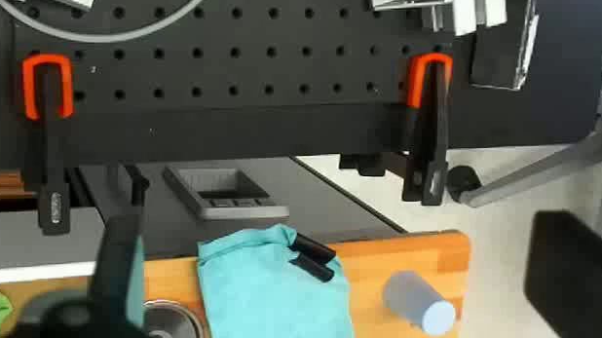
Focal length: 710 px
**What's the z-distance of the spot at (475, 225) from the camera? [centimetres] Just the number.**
160.9

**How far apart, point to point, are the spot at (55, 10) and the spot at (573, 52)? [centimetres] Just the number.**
41.7

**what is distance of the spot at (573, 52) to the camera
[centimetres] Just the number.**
61.4

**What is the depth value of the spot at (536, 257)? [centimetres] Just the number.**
16.7

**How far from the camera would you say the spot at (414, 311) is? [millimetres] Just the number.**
764

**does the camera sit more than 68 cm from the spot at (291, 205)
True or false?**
true

